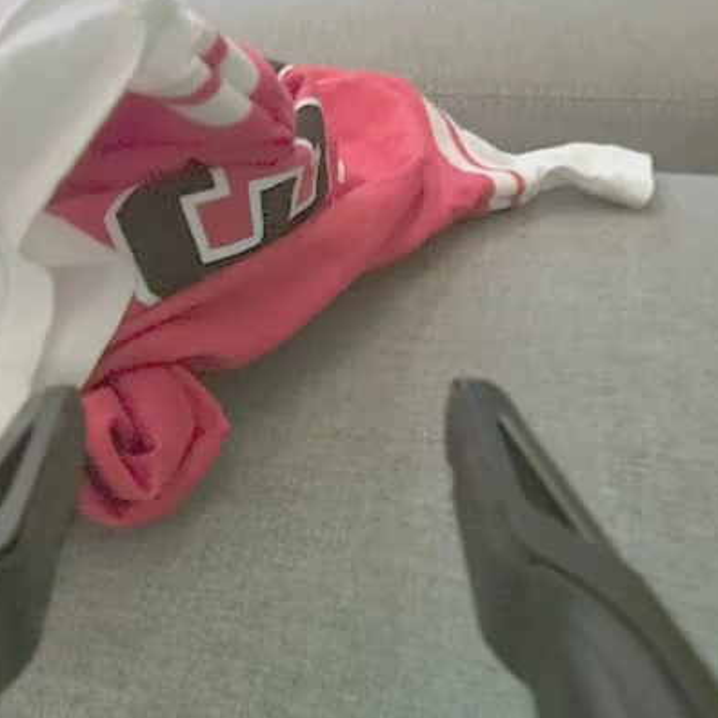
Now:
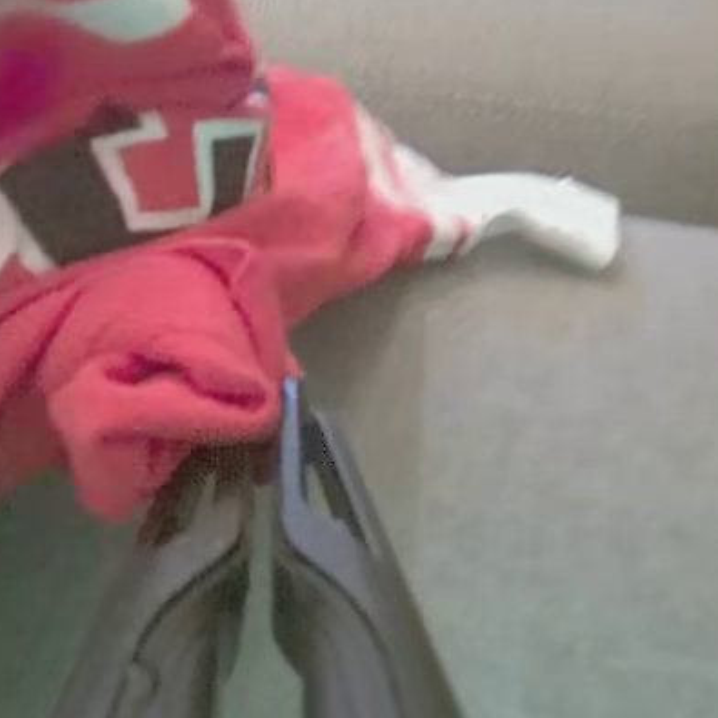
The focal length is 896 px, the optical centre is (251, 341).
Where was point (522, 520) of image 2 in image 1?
[594, 374]
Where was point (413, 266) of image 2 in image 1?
[481, 214]
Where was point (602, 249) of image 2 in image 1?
[640, 191]
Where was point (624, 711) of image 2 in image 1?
[684, 485]
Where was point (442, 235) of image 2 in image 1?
[503, 189]
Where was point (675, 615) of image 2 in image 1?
out of view
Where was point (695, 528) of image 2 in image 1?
out of view
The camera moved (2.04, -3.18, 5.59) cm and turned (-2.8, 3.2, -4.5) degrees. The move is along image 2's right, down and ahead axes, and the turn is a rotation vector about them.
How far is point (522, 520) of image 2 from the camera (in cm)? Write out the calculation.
Match in image 1: (594, 374)
Lens distortion: small
Without the rotation = (594, 374) rotated by (2.8, -3.2, 4.5) degrees = (536, 354)
Shift in y = 354 - 520 = -166 px
Pixels from centre = 354 - 341 = 13 px
Depth = (focal length * move down - pixels from centre * move ahead) / shift = (896 * (-3.18) - 13 * 5.59) / (-166) = (-2849.28 - 72.67) / (-166) = -2921.95 / (-166) = 17.6 cm
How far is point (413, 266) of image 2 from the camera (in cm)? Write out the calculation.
Match in image 1: (481, 214)
Lens distortion: small
Without the rotation = (481, 214) rotated by (2.8, -3.2, 4.5) degrees = (441, 187)
Shift in y = 187 - 266 = -79 px
Pixels from centre = 187 - 341 = -154 px
Depth = (focal length * move down - pixels from centre * move ahead) / shift = (896 * (-3.18) - (-154) * 5.59) / (-79) = (-2849.28 - (-860.86)) / (-79) = -1988.42 / (-79) = 25.2 cm
